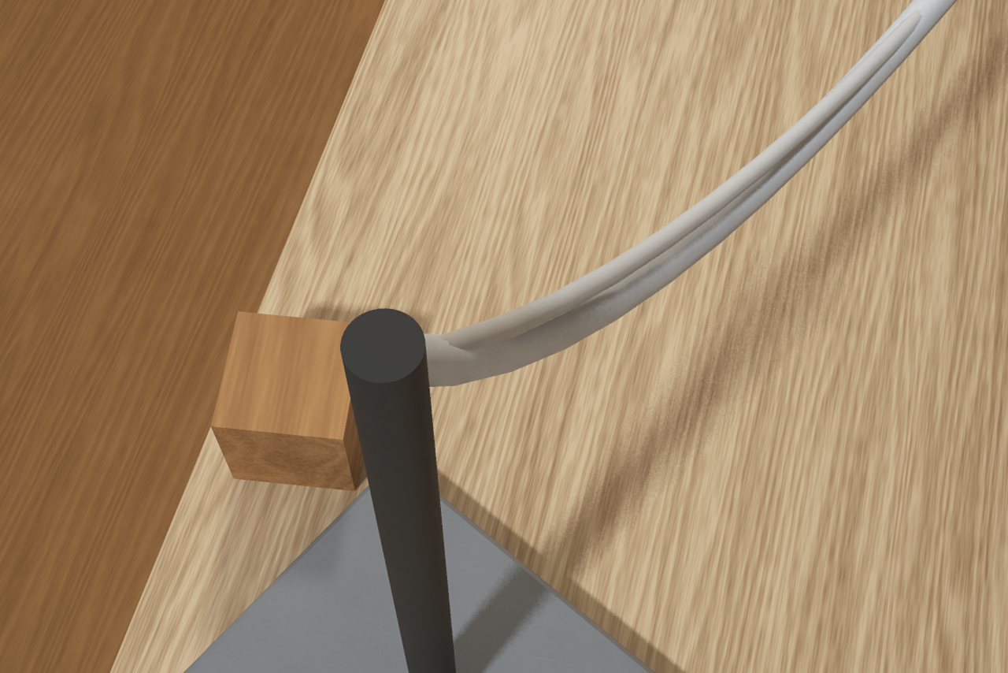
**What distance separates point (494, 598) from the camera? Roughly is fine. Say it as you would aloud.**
forty-one centimetres

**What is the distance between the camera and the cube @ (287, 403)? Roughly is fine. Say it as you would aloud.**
forty-one centimetres

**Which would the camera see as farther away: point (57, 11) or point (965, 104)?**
point (57, 11)

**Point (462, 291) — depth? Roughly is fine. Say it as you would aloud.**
forty-eight centimetres

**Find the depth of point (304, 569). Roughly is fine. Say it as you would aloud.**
forty-one centimetres

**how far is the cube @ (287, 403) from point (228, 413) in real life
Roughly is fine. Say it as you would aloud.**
two centimetres

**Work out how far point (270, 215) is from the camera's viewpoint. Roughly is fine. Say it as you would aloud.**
one hundred forty-six centimetres

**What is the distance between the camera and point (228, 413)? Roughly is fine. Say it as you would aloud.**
forty-one centimetres

